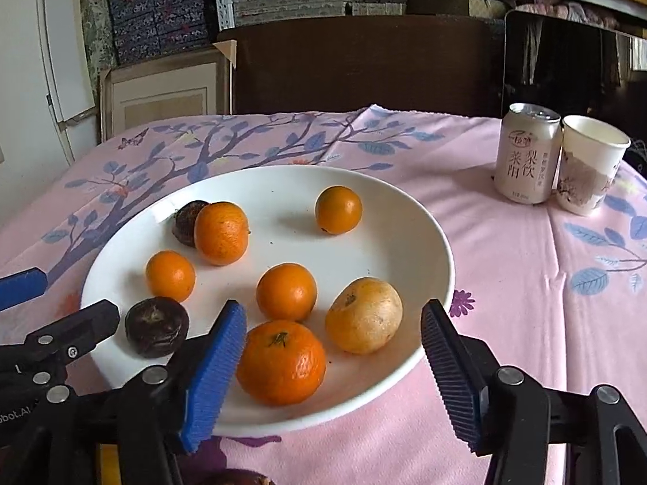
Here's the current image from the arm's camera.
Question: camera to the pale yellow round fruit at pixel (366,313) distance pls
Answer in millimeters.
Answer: 176 millimeters

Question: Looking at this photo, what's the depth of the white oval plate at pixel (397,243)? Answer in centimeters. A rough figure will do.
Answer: 26 centimeters

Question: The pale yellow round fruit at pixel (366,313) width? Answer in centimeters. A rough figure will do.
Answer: 4 centimeters

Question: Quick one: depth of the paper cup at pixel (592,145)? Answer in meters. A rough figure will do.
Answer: 0.25 meters

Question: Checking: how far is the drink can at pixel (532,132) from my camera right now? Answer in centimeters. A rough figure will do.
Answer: 28 centimeters

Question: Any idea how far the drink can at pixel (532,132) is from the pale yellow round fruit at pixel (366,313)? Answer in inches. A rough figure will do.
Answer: 9 inches

